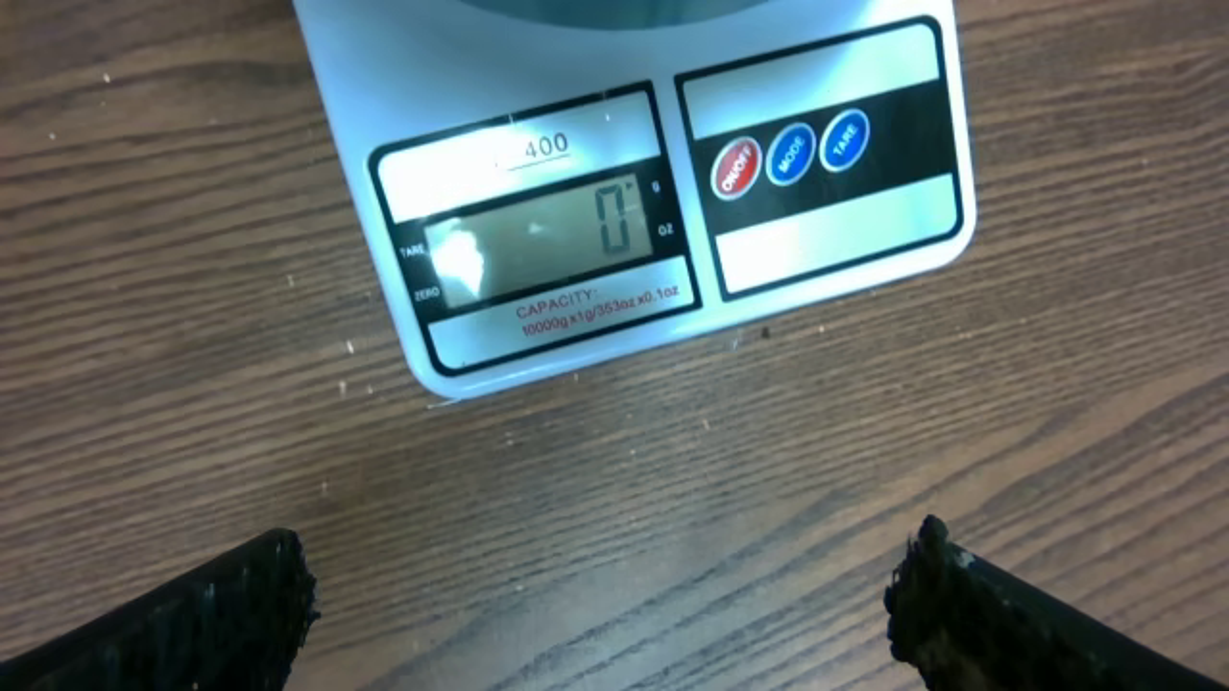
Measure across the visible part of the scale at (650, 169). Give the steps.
True size ≈ 15.4 cm
Edges: (354, 198), (972, 198)
Apparent size = 972 - 354 = 618 px
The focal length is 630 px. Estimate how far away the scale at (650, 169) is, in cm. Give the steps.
Distance = focal length * true size / apparent size = 630 * 15.4 / 618 = 15.7 cm
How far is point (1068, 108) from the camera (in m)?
0.180
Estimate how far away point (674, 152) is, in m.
0.150
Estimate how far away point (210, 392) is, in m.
0.160
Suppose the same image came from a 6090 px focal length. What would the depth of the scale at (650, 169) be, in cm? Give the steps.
Distance = focal length * true size / apparent size = 6090 * 15.4 / 618 = 151.8 cm
